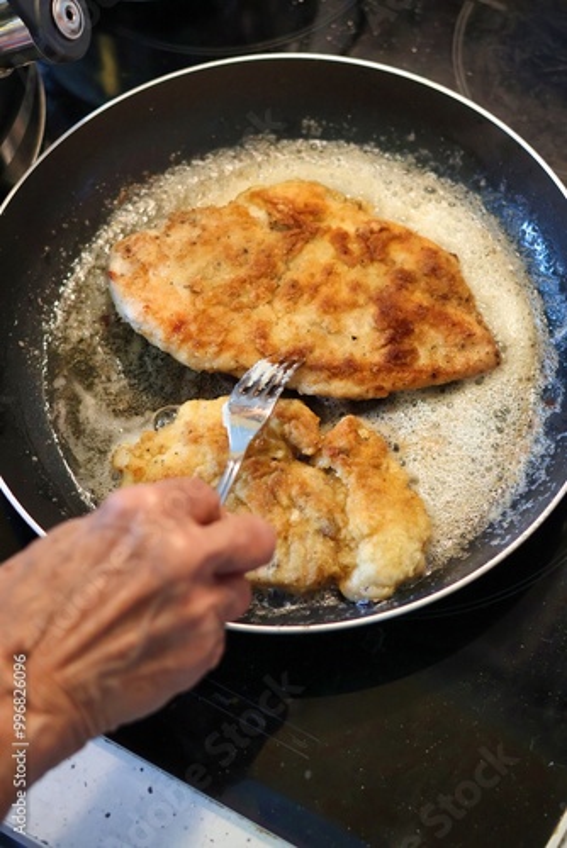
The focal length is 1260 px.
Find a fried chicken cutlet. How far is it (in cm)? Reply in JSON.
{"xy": [303, 292], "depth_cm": 59.9}
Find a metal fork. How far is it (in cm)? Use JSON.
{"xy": [250, 411], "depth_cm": 56.1}
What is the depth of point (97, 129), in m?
0.646
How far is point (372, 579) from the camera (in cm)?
54.1
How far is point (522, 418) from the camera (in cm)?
59.6
